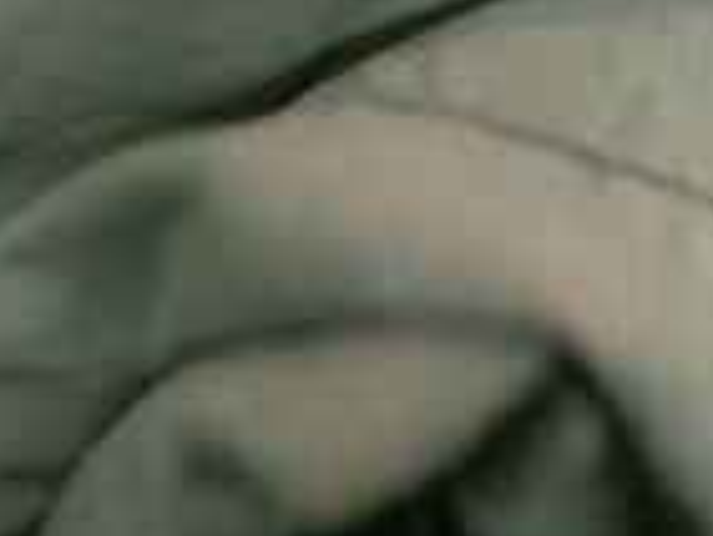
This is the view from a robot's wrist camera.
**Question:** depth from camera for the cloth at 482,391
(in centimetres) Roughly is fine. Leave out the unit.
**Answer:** 7

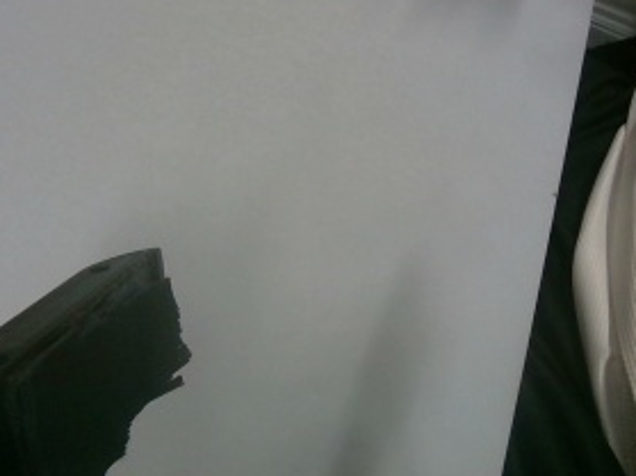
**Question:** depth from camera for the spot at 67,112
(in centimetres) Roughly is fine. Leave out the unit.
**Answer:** 23

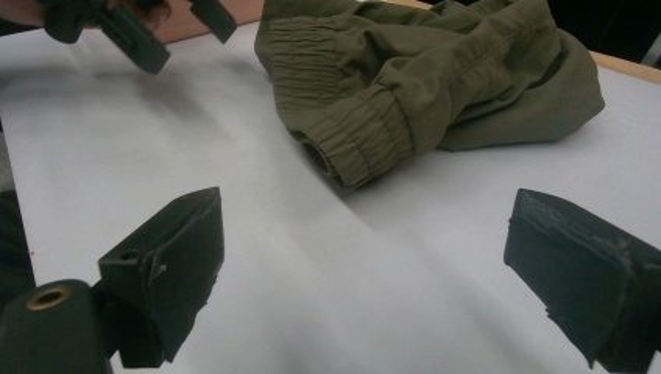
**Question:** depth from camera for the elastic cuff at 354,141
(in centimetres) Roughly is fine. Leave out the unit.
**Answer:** 20

